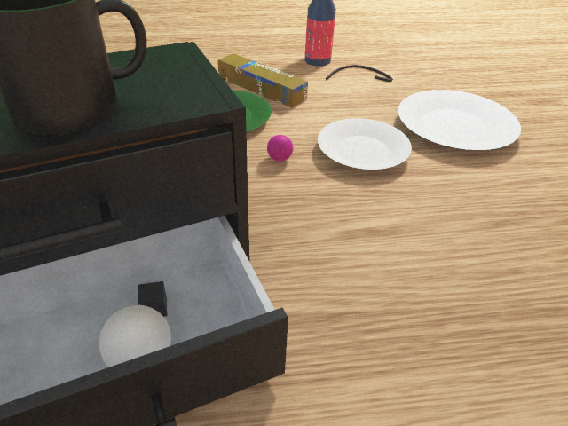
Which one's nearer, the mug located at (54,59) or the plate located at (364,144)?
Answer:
The mug
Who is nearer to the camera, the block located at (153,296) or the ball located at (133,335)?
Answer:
The ball
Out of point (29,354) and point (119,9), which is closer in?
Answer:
Point (119,9)
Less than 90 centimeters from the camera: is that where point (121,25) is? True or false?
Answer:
False
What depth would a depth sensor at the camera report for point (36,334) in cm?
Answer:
48.6 centimeters
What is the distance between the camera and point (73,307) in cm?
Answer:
51.3 centimeters
